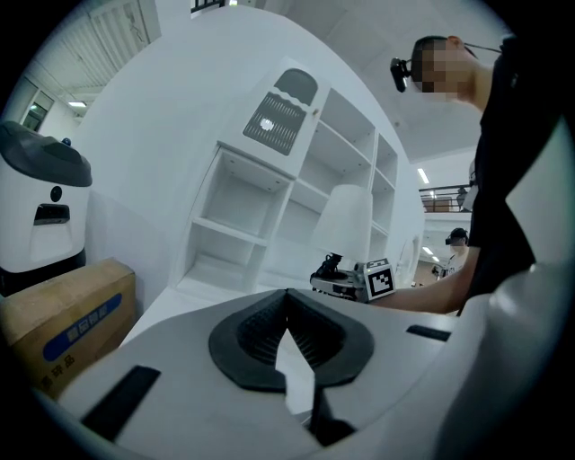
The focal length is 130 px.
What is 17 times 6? It's 102
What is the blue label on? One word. Box
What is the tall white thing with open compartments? It is a shelving unit.
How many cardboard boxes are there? There is one cardboard box.
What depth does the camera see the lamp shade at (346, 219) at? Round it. about 12 in
